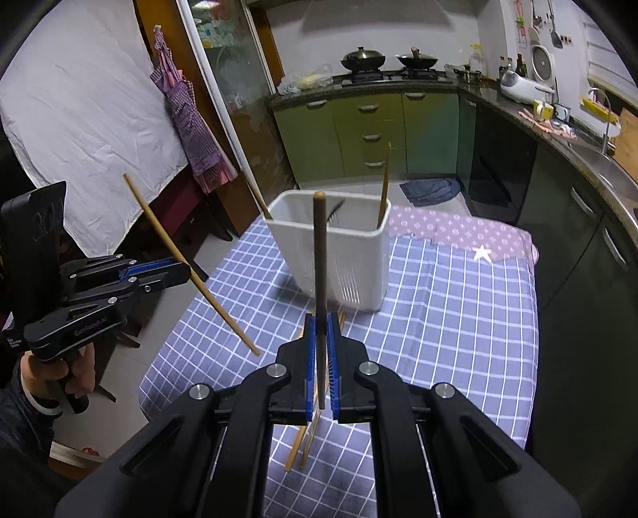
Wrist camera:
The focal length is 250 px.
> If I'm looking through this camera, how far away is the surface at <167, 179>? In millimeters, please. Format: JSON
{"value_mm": 1035}
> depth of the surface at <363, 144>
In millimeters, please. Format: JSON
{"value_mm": 1564}
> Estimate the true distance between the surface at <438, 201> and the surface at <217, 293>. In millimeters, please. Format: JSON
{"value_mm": 1600}
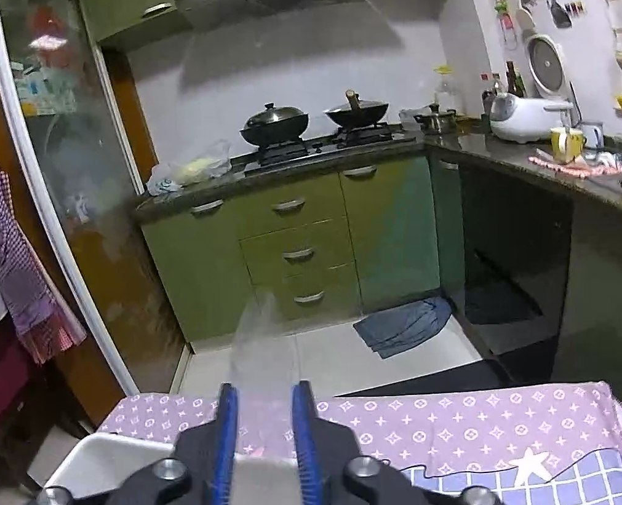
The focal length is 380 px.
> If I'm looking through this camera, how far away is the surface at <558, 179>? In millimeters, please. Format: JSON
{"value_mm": 726}
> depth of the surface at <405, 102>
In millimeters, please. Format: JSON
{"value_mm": 1959}
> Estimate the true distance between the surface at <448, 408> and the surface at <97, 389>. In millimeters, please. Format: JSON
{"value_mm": 1322}
